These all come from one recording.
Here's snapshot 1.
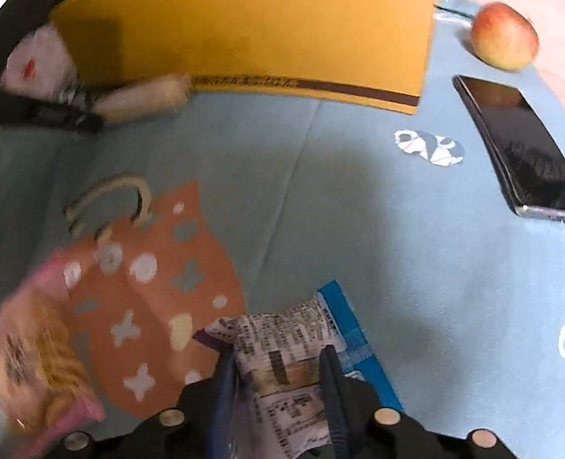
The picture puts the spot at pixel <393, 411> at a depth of 2.8 inches.
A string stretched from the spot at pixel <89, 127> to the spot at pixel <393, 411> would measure 8.4 inches.
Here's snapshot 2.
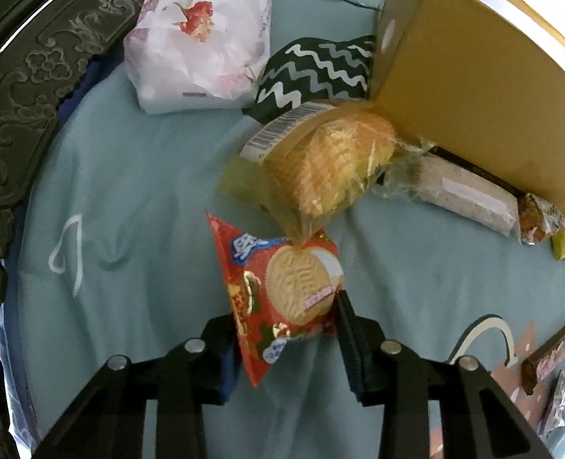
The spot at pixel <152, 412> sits 4.4 inches from the camera.
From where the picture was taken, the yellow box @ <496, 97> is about 3.7 inches away.
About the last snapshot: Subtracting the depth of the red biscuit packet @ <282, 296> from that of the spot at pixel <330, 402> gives 1.1 inches.
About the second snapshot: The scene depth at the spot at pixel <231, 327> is 3.4 inches.
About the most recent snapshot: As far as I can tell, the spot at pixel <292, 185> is 4.0 inches from the camera.
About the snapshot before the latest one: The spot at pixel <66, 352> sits 4.9 inches from the camera.
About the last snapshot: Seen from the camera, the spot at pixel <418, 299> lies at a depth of 5.6 inches.
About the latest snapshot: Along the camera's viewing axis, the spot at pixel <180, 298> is 5.3 inches out.
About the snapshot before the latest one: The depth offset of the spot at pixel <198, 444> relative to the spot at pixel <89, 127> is -4.3 inches.
